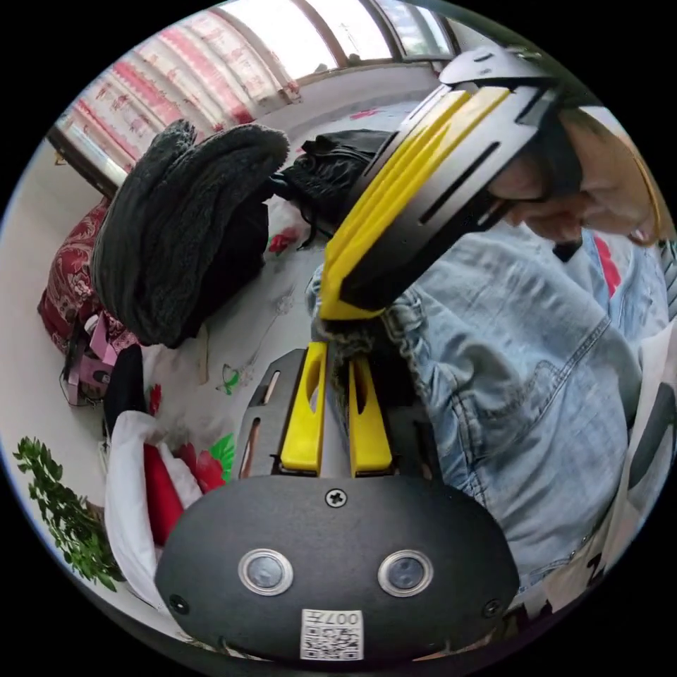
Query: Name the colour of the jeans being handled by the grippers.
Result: The jeans are light blue.
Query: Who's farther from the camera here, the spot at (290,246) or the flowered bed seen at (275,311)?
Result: It would be the spot at (290,246).
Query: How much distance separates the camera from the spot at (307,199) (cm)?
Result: That's 23.9 cm.
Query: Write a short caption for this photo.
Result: Two black and yellow grippers handle a pair of jeans on a floral bed.
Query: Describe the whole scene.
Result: A fisheye view shows black and yellow grippers handling a pair of denim jeans on a bed with a floral-patterned white cover. Folded dark fabric and other items lie around the bed, and a person's hand is visible at the right. Windows with red and white patterned curtains are in the background, and a green leafy plant is at the lower left.
